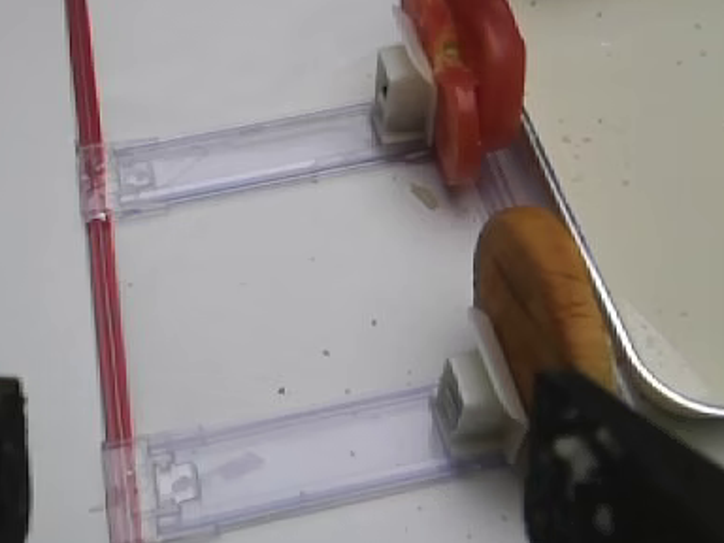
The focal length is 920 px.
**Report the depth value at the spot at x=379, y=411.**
The depth is 0.347 meters.

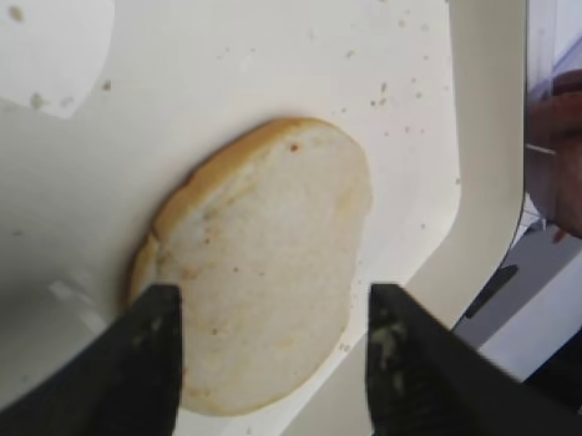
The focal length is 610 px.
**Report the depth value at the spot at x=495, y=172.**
The depth is 0.258 meters.

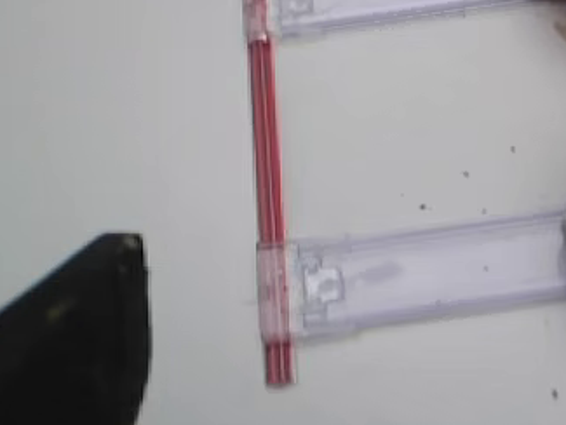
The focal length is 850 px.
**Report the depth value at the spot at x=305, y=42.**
The depth is 0.385 meters.

